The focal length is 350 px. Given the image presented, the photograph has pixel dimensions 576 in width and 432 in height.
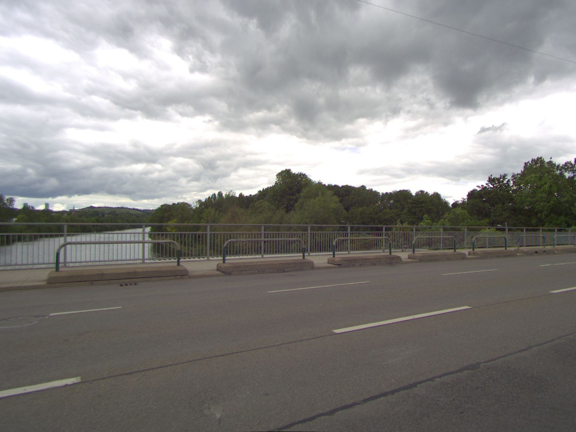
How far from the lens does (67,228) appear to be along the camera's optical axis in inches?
433

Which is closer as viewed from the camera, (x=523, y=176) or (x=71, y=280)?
(x=71, y=280)

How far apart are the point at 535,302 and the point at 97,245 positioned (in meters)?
11.7

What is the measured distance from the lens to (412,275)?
376 inches

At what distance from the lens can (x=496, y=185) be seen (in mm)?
68602

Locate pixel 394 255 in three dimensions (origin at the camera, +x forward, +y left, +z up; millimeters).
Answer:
(14177, -4243, -1535)

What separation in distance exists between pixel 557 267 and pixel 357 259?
6438mm

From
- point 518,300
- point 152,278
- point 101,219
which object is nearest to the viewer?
point 518,300

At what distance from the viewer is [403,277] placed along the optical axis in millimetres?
9304

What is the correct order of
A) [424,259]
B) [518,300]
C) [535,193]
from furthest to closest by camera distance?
[535,193] > [424,259] > [518,300]

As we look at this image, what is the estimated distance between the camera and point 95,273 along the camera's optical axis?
28.8 ft

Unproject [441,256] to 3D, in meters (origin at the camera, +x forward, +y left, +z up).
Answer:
(15.63, -6.75, -1.70)

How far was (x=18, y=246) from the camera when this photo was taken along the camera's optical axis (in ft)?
33.8

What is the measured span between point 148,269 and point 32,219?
4222mm

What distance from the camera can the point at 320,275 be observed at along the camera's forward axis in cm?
947

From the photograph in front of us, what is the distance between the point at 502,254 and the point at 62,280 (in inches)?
700

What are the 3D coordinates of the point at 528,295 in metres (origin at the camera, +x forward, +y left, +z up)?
(6.87, -4.65, -1.48)

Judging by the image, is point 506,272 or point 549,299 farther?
point 506,272

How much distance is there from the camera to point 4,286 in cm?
764

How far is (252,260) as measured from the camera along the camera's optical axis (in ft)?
35.9

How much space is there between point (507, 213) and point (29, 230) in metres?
83.3

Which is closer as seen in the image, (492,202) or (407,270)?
(407,270)

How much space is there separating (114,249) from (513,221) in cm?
6713
